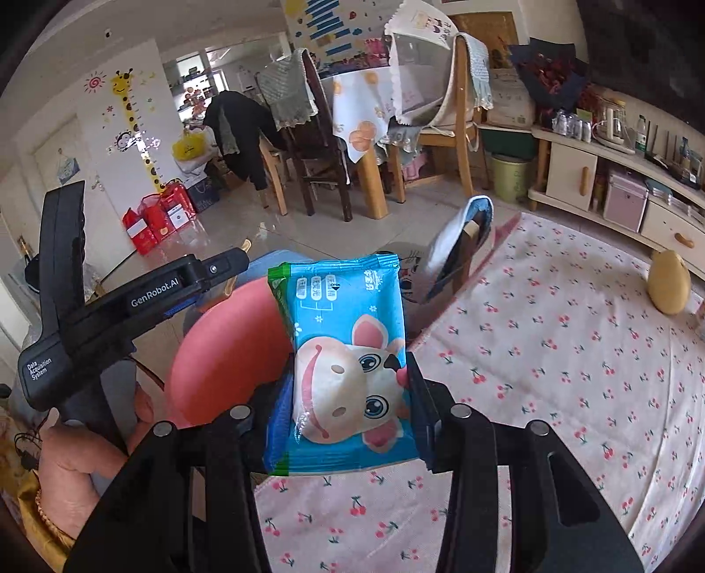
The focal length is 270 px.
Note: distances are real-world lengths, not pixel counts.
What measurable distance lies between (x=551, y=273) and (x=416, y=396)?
1.014ft

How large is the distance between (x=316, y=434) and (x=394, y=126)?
1.358 metres

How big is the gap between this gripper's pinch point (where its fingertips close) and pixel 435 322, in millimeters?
167

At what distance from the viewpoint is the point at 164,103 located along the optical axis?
188.6cm

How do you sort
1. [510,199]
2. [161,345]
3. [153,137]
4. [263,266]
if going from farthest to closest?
[153,137] > [510,199] > [161,345] > [263,266]

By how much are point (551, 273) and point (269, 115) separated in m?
1.553

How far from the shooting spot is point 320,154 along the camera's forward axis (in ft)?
4.113

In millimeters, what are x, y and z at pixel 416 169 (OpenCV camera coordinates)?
(400, -791, 1598)

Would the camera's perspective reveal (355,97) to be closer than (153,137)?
Yes

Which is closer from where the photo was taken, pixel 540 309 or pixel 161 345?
pixel 540 309

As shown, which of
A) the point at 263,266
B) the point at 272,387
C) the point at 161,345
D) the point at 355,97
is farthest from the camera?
the point at 161,345

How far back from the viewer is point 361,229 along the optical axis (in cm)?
134.9

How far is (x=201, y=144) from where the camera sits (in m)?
2.288

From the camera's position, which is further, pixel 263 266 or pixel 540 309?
pixel 263 266

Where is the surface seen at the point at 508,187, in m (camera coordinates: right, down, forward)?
(0.824, -0.558, 1.207)

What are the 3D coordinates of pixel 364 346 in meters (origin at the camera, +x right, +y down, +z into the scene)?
(0.004, 0.022, 0.109)

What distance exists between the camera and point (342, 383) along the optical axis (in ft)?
0.331

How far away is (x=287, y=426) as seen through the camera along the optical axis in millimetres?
87

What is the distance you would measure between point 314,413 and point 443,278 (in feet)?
1.187

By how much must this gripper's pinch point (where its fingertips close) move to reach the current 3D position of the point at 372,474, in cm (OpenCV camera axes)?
(1.3, 10.5, 4.8)

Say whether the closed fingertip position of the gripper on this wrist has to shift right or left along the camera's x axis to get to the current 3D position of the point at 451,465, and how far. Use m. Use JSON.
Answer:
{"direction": "right", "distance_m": 0.027}

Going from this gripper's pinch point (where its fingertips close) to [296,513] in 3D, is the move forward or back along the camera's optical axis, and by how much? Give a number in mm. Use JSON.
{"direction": "forward", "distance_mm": 30}

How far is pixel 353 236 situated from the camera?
1.325 metres

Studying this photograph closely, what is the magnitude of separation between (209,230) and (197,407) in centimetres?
217.8

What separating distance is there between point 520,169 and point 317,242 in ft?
3.720

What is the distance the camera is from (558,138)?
79.6 cm

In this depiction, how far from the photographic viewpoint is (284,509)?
16.2 centimetres
